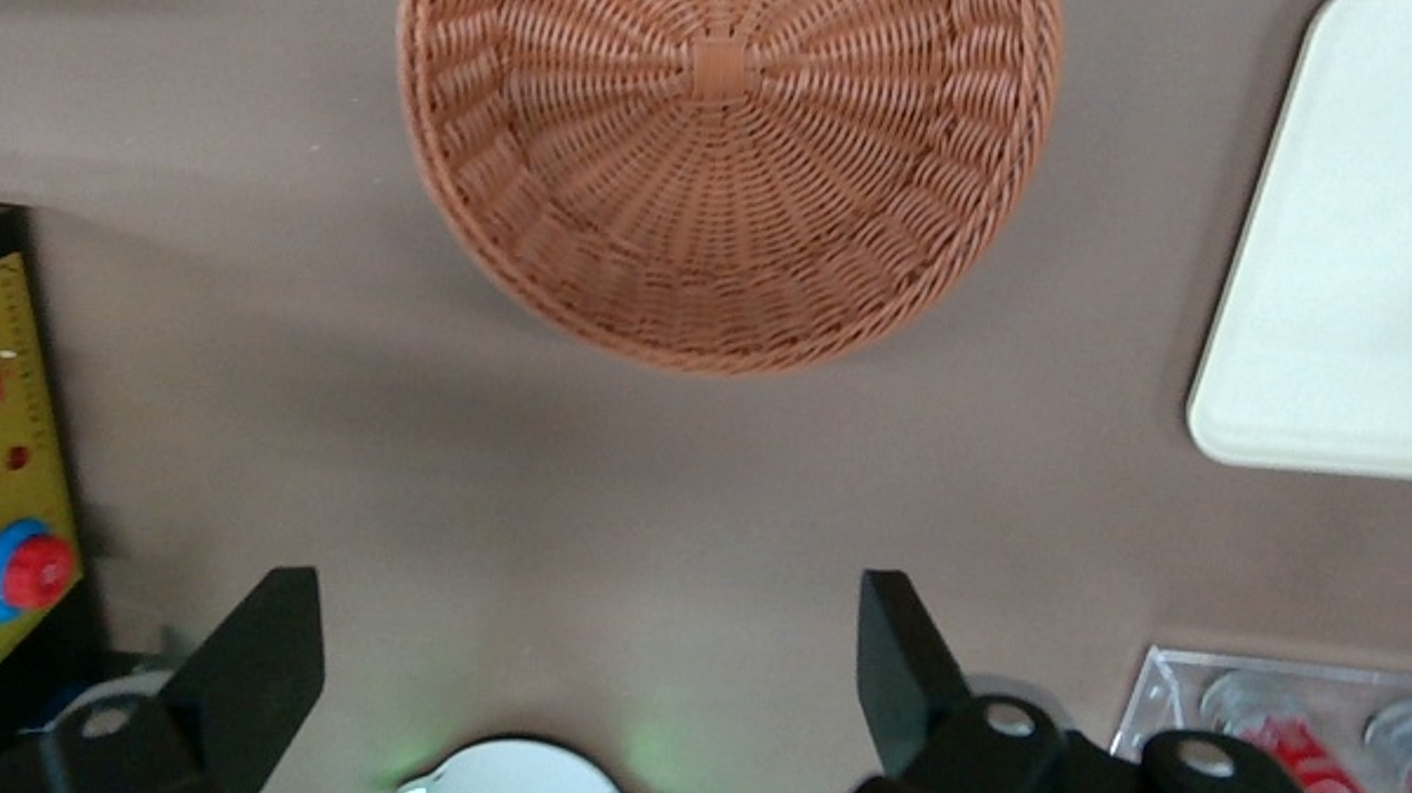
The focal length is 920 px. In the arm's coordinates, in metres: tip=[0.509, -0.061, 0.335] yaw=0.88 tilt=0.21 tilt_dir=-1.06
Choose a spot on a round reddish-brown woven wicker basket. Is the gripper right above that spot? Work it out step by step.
Round reddish-brown woven wicker basket: pixel (730, 43)
Spot straight below the gripper: (687, 165)
Gap right in the picture ≈ 0.021 m
Gap up in the picture ≈ 0.060 m
Picture right, in the arm's axes = (cos(yaw), sin(yaw)) = (cos(0.88), sin(0.88)) = (0.637, 0.771)
Picture up, in the arm's axes = (-sin(yaw), cos(yaw)) = (-0.771, 0.637)
Move = gap right × picture right + gap up × picture up = 0.021 × (0.637, 0.771) + 0.060 × (-0.771, 0.637) = (-0.033, 0.054) m
New position = tip + move = (0.509, -0.061) + (-0.033, 0.054) = (0.476, -0.007) m
Distance to move = √((-0.033)² + 0.054²) = 0.063 m
Lined up (within 0.02 m)? 0.063 ≥ 0.02, so no
